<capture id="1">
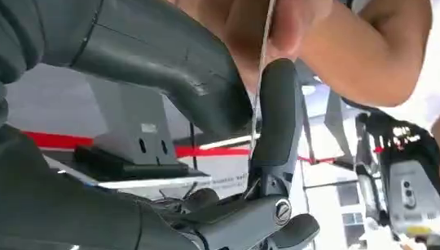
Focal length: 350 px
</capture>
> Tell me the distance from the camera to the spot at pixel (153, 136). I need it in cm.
113 cm
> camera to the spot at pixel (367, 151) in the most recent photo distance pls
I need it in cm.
175 cm
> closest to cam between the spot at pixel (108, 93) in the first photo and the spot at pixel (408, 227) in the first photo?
the spot at pixel (108, 93) in the first photo
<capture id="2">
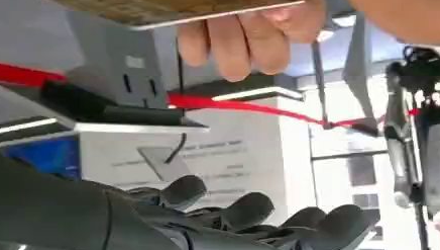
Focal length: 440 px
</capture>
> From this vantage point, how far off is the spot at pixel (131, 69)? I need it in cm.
109 cm
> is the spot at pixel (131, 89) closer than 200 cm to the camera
yes
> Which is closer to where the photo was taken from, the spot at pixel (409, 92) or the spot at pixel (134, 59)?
the spot at pixel (134, 59)
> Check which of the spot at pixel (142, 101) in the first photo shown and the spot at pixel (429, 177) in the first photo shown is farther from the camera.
the spot at pixel (429, 177) in the first photo shown
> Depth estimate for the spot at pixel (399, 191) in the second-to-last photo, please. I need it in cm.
153 cm
